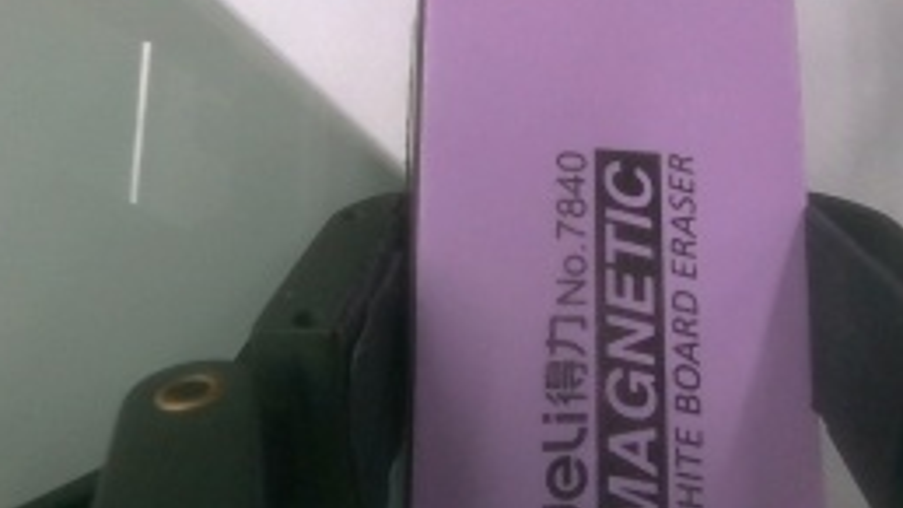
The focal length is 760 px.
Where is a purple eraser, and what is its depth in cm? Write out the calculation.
Location: (617, 467)
Edge pixels: (418, 264), (803, 264)
Size in pixels = 803 − 418 = 385 px
True size ≈ 4.3 cm
Depth = focal length × true size / size in pixels = 760 × 4.3 / 385 = 8.5 cm
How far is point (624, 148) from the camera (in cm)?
8.3
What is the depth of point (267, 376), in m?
0.07
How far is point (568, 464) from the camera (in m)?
0.08
